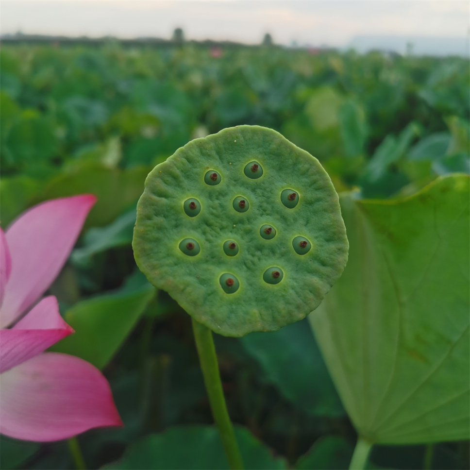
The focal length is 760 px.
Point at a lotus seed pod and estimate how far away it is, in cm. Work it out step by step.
Pixel: (243, 229)
Edge pixels: (145, 182), (336, 278)
Apparent size = sqrt((336 - 145)^2 + (278 - 182)^2) = 214 px
Real size ≈ 9.5 cm
Depth = focal length * real size / apparent size = 760 * 9.5 / 214 = 33.7 cm
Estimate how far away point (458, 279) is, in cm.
44.2
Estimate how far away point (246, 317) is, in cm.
32.8
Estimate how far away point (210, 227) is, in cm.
33.7
